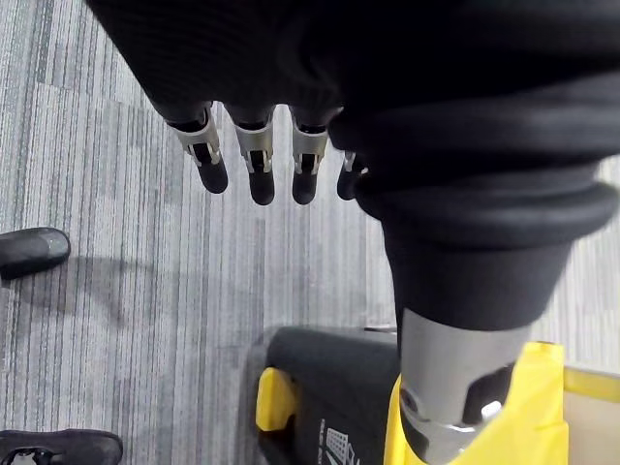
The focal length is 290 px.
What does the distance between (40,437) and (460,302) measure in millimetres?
647

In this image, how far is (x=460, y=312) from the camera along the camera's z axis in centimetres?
6.4

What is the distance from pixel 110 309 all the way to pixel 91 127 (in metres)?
0.32

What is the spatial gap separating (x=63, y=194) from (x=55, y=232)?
0.07 metres

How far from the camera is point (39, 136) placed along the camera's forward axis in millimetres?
474

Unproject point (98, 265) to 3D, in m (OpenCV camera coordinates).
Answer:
(-0.371, 0.042, 0.497)

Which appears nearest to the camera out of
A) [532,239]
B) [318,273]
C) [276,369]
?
[532,239]

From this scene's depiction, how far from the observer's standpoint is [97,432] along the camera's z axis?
1.548 ft

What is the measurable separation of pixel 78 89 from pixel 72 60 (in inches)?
2.04

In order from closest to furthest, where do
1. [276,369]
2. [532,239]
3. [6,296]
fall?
[532,239], [6,296], [276,369]

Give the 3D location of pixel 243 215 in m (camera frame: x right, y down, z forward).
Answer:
(-0.159, -0.055, 0.625)

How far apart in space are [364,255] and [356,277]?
0.07m

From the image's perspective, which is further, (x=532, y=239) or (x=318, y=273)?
(x=318, y=273)

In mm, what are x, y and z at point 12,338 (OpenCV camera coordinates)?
(-460, 146, 436)

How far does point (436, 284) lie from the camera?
0.06m

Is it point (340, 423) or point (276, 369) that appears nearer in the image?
point (340, 423)

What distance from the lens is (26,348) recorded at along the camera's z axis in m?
0.44

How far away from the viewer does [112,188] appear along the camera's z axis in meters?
0.52

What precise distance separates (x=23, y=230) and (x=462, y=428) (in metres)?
0.62

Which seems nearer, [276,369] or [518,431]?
[518,431]

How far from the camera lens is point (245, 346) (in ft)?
1.99

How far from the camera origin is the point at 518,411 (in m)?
0.34

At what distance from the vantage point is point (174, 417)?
53.5 centimetres
